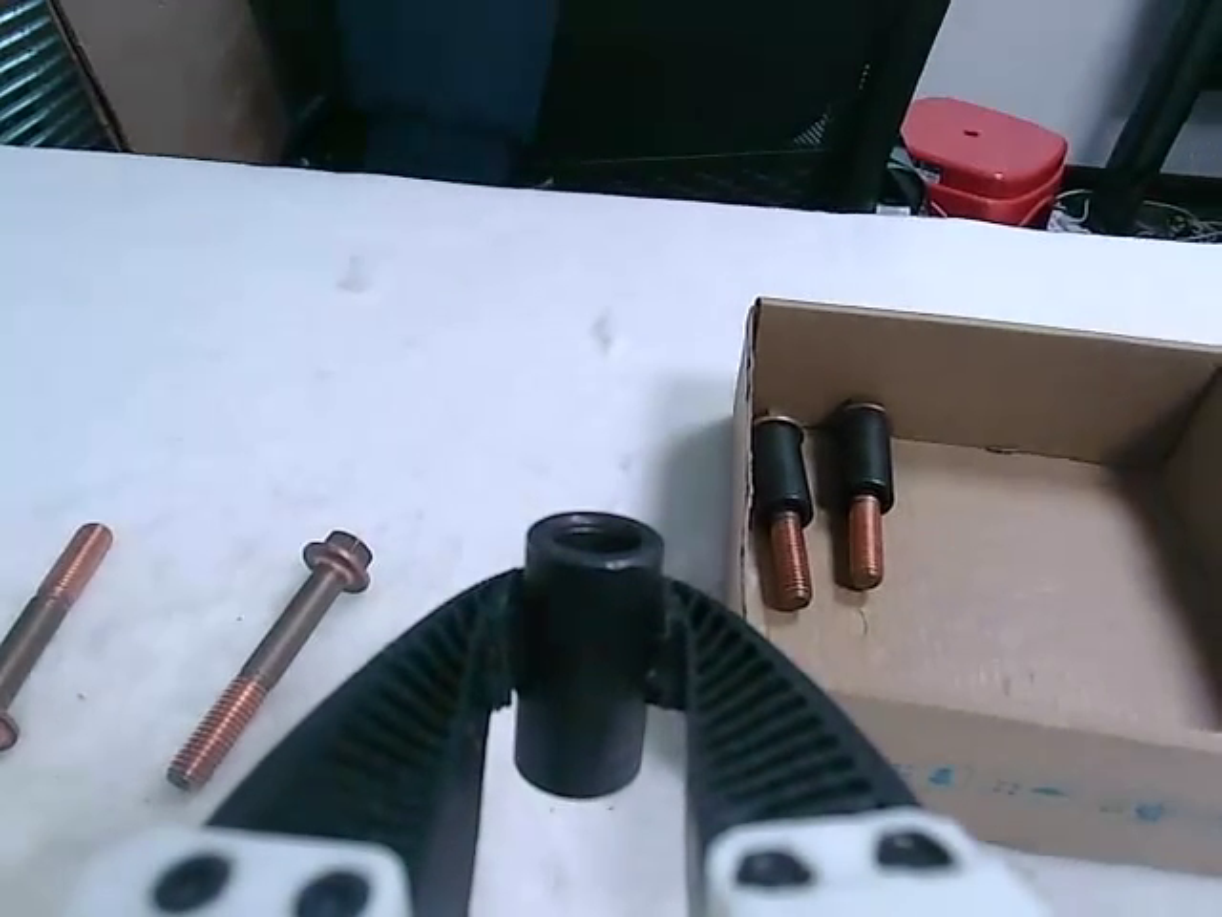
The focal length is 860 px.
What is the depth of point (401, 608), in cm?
25.1
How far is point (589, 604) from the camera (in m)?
0.114
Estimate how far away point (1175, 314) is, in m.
0.399
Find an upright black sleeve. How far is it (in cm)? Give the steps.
Position in the image: (590, 660)
Opposite edges: (510, 658), (684, 651)
Span in the image = sqrt((684 - 510)**2 + (658 - 651)**2) = 174 px
Actual span ~ 2.4 cm
Distance from the camera = focal length * actual span / span in the image = 860 * 2.4 / 174 = 11.9 cm
